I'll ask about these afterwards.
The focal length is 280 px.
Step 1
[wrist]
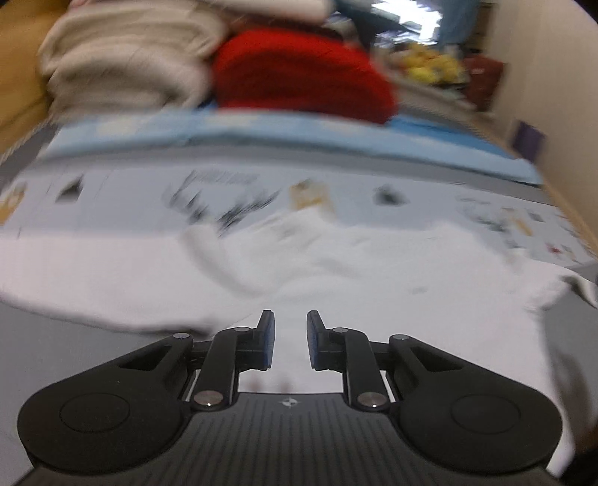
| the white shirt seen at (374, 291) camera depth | 34.3 cm |
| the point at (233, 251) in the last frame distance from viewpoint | 36.0 cm |
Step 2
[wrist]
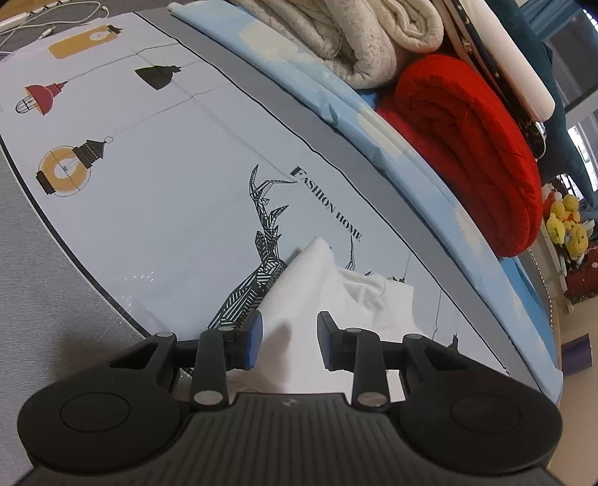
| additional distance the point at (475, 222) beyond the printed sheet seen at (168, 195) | 36.8 cm |
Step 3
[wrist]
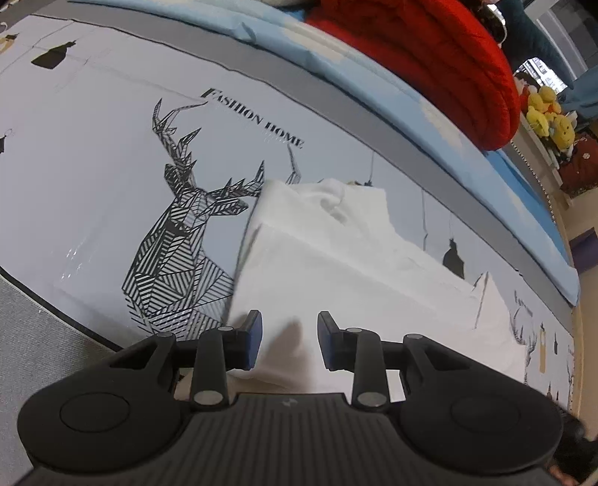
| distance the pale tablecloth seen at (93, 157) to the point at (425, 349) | 26.6 cm |
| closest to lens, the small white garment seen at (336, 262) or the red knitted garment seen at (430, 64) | the small white garment |
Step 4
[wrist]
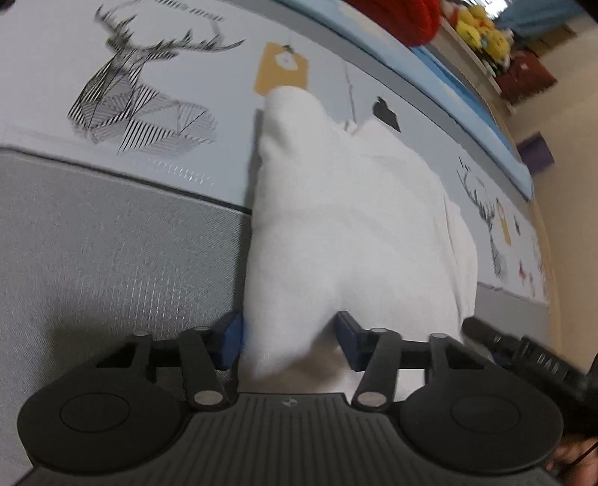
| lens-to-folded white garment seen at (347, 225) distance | 18.4 cm |
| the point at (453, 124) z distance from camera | 54.4 cm |
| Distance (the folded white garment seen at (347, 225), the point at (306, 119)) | 8.6 cm |
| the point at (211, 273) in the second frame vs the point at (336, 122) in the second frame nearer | the point at (211, 273) in the second frame |
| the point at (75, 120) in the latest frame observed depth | 14.1 cm |
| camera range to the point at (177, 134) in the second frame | 27.9 cm |
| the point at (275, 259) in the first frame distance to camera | 36.3 cm |
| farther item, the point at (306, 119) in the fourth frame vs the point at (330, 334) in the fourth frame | the point at (306, 119) in the fourth frame |
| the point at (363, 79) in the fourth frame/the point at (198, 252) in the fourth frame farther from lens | the point at (363, 79) in the fourth frame |
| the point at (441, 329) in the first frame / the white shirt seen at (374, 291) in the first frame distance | 10.4 cm |
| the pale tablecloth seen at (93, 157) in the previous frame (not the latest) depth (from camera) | 18.6 cm |
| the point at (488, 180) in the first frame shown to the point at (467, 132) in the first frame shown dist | 63.4 cm |
